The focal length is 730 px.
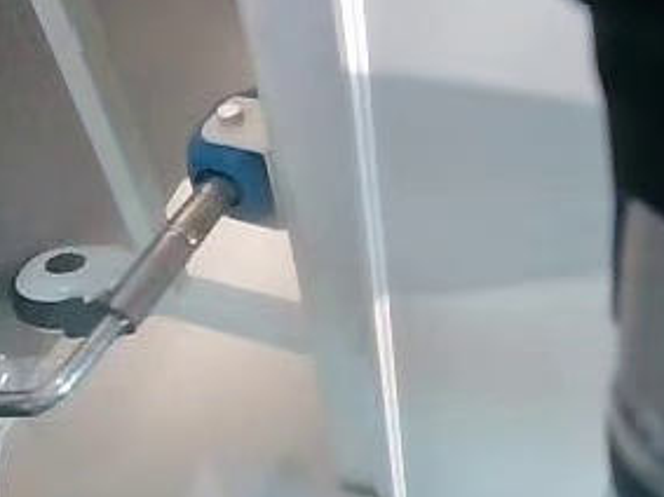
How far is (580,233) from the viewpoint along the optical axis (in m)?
0.258

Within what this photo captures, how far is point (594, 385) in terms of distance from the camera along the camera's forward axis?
1.020ft

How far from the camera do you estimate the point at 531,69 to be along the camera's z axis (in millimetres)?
224

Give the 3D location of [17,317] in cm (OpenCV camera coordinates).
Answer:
(-31.0, 6.7, 76.9)

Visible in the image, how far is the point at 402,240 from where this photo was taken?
0.991 feet

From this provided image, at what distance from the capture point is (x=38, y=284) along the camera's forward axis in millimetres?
728

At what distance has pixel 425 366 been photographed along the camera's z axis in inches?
13.98

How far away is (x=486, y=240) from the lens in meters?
0.281

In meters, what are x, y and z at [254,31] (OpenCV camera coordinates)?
(-0.031, -0.088, 0.297)

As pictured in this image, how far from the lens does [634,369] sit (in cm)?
9.0

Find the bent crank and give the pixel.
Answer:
(104, 308)

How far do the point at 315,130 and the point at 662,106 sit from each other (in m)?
0.240
